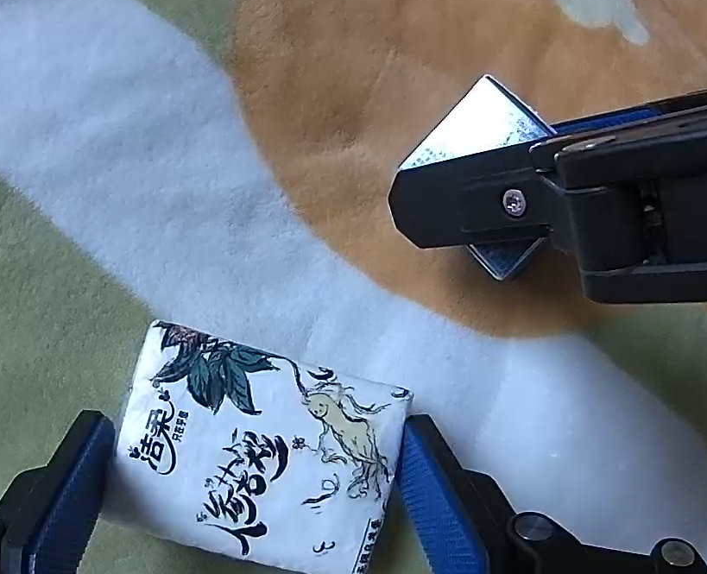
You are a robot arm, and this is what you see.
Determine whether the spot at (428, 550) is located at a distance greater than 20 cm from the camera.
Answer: Nope.
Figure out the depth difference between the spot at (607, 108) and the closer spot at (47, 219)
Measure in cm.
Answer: 3.4
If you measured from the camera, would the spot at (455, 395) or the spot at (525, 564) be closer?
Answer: spot at (525, 564)
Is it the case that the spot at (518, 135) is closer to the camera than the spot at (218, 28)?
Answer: Yep.
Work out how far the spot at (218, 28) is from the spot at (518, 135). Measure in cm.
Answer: 8.6
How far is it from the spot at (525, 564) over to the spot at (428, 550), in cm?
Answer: 2.7
